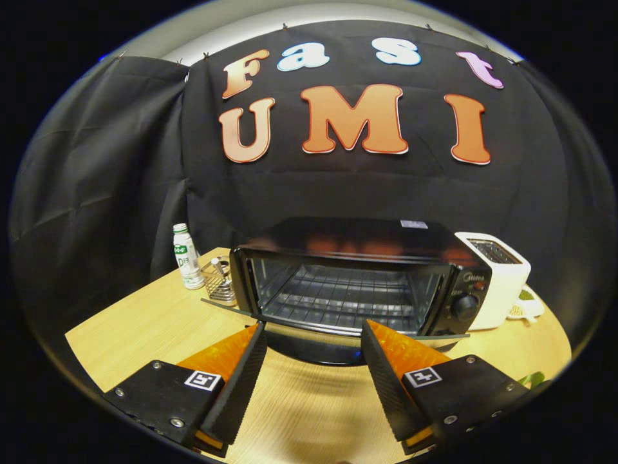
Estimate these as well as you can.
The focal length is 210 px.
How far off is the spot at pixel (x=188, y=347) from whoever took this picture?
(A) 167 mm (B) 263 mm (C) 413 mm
B
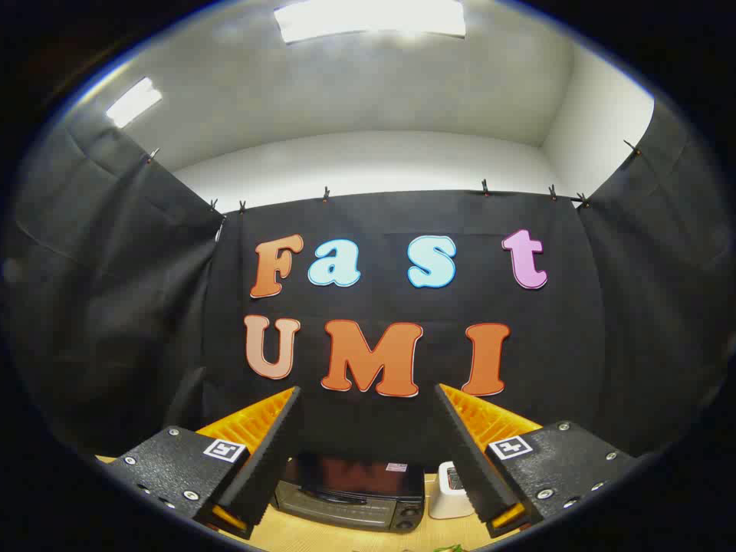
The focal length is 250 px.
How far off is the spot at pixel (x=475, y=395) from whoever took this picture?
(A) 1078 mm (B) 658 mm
B
